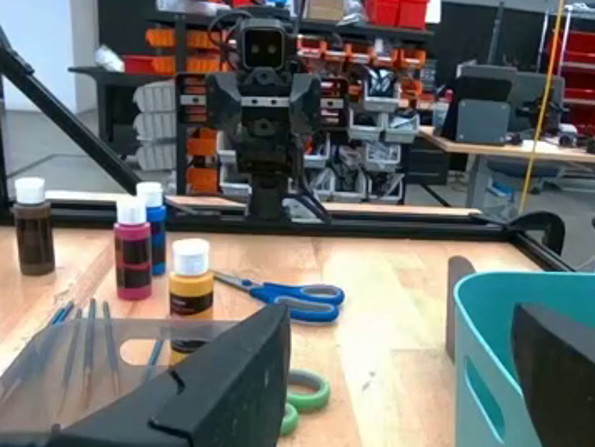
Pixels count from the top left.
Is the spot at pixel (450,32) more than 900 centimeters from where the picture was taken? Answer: Nope
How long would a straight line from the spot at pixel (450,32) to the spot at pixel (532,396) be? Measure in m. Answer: 5.529 meters
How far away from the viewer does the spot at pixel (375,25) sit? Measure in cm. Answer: 225.1 centimeters
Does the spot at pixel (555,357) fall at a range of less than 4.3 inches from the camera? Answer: Yep
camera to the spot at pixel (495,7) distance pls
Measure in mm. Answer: 5008 millimeters
